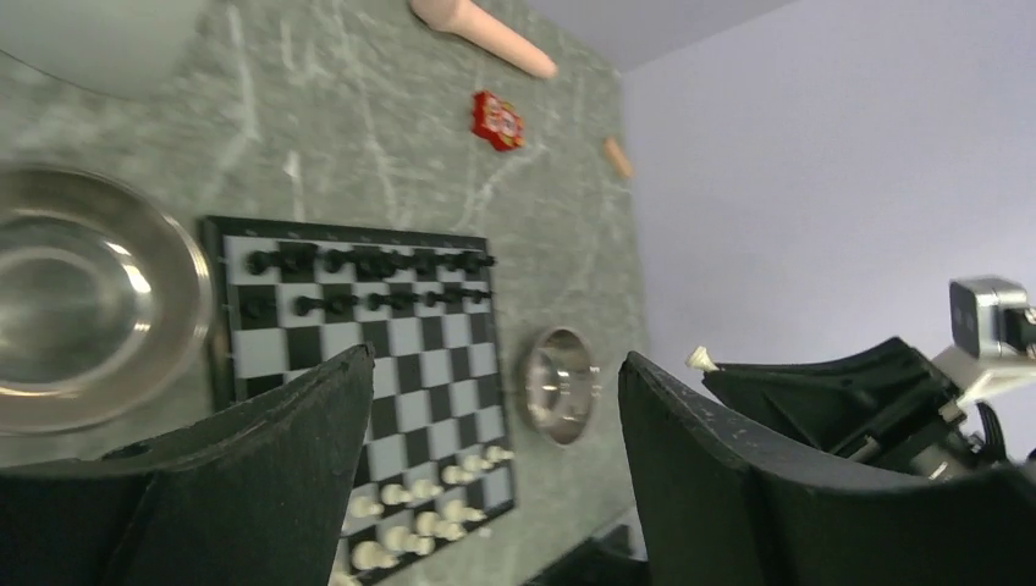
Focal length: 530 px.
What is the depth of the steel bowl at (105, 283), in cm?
28.6
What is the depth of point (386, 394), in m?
0.436
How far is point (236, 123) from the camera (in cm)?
38.2
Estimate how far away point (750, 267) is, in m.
0.800
